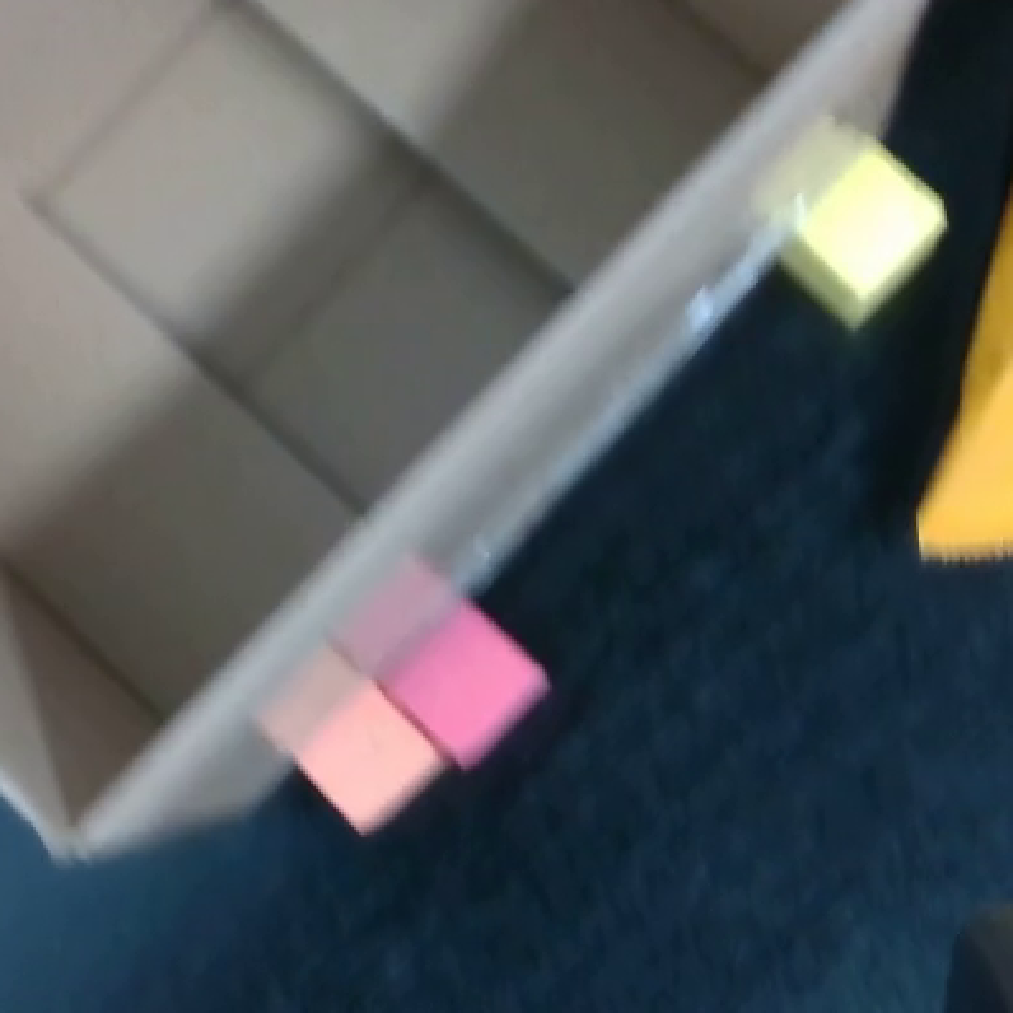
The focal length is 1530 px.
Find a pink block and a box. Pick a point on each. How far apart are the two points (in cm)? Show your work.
Pink block: pixel (467, 683), depth: about 48.3 cm
Box: pixel (100, 334), depth: about 53.6 cm
Offset across the image: about 17.5 cm
Depth offset = 53.6 - 48.3 = 5.3 cm
Distance = sqrt(offset across the image^2 + depth offset^2) = sqrt(17.5^2 + 5.3^2) = 18.3 cm
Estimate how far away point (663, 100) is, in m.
0.50
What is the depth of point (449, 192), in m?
0.52
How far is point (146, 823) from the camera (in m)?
0.39
